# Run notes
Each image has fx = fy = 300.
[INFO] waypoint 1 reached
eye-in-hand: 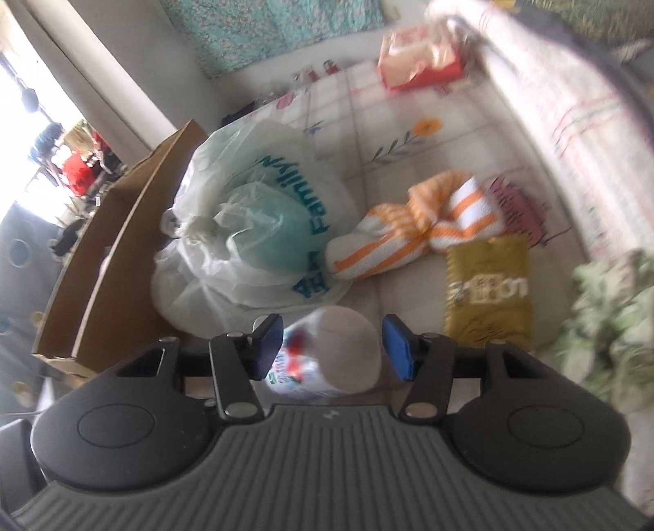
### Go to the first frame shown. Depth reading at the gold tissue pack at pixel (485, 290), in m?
0.155

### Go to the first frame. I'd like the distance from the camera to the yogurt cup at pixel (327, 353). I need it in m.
0.121

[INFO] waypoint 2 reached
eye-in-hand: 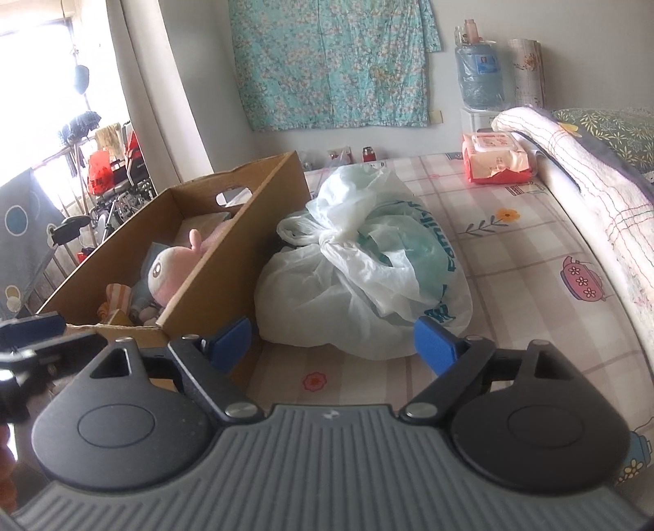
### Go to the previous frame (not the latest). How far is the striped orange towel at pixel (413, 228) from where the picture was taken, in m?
0.205

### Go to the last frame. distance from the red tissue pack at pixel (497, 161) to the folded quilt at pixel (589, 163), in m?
0.165

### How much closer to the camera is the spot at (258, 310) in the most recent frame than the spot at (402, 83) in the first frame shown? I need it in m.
0.089

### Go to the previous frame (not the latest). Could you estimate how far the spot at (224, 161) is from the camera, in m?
0.258

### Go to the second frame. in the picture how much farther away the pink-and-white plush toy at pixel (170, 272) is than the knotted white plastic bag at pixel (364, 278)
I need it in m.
0.109

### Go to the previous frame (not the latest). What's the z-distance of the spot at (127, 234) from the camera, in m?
0.276

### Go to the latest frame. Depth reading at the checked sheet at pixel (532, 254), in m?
0.308

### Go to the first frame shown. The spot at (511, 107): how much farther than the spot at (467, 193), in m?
0.086

